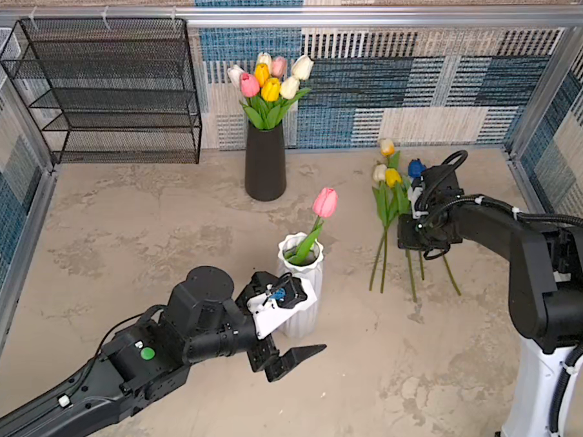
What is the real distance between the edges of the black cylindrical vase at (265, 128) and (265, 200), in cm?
19.7
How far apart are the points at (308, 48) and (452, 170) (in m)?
0.417
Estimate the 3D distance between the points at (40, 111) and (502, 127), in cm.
114.5
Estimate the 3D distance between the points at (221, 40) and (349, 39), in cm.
27.6
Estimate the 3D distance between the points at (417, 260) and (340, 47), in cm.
49.0
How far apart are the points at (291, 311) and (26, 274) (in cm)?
67.7
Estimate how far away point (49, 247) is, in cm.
106.7
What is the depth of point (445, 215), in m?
0.798
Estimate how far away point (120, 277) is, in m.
1.015
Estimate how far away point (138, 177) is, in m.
1.191
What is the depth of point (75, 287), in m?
1.008
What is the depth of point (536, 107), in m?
1.179
